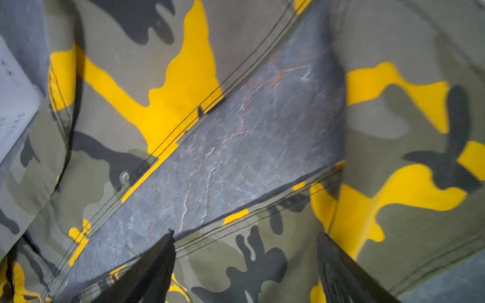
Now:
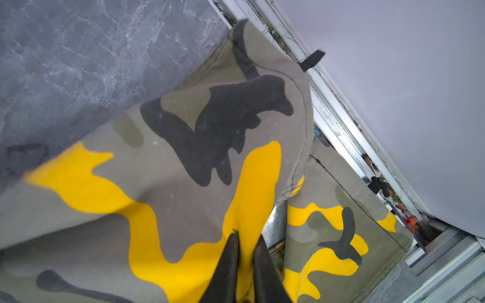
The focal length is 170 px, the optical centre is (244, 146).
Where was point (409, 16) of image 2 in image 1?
out of view
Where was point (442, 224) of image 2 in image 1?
out of view
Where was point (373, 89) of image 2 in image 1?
out of view
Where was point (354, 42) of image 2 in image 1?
out of view
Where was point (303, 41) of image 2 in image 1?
out of view
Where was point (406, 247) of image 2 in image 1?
out of view
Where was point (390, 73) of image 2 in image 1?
out of view
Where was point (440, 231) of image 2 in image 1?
out of view
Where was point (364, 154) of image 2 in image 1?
out of view
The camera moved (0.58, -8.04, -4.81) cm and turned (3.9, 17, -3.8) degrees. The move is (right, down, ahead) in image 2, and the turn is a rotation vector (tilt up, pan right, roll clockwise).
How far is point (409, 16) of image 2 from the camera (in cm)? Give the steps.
Match in image 1: out of view, so can't triangulate
Depth by eye ≈ 11.4 cm
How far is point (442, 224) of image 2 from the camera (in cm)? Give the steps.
Match in image 1: out of view, so can't triangulate
Depth by eye ≈ 23.8 cm
